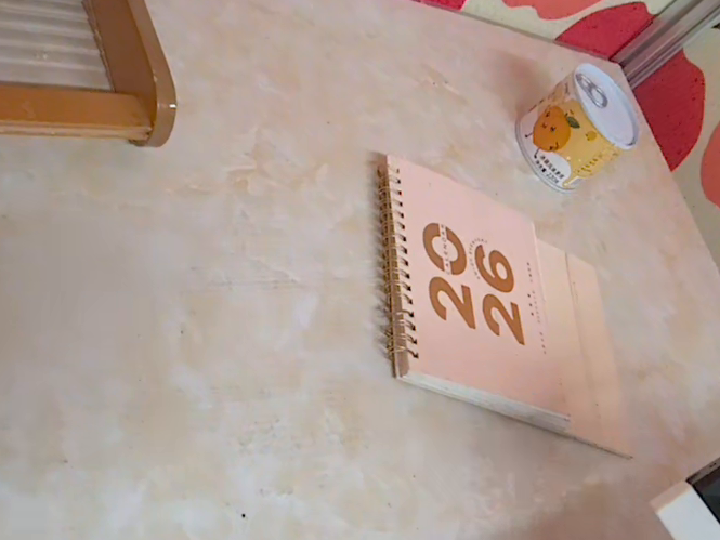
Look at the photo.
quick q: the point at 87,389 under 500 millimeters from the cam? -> yes
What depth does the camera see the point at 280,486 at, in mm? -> 338
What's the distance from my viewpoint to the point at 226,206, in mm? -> 403
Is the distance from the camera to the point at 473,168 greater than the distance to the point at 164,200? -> yes
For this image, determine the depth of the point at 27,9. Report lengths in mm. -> 380
